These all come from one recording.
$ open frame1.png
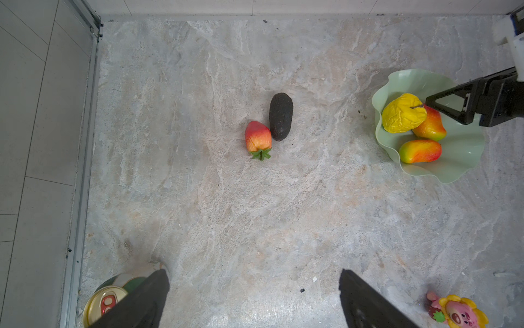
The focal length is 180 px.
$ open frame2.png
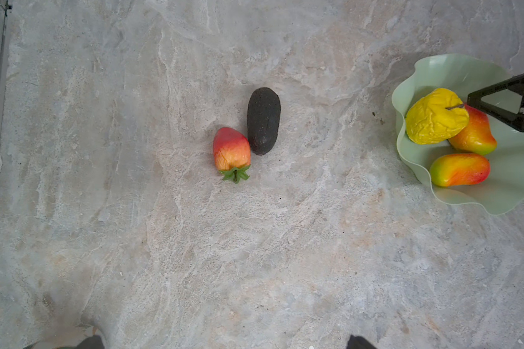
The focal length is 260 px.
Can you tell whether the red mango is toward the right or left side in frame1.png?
Right
